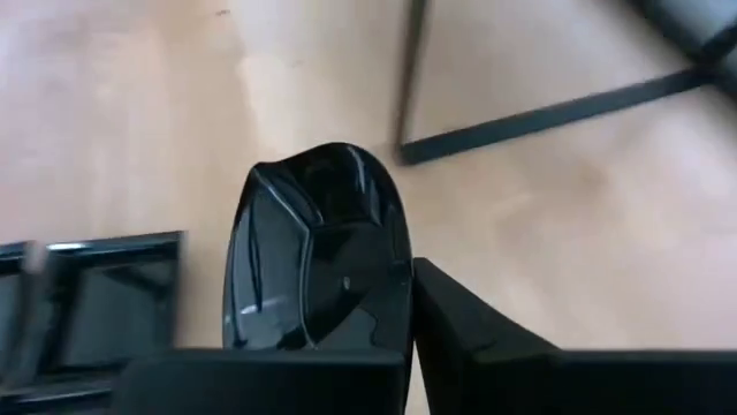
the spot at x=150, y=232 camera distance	197 millimetres
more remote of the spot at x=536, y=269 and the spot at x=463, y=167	The spot at x=463, y=167
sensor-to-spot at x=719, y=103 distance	247 millimetres
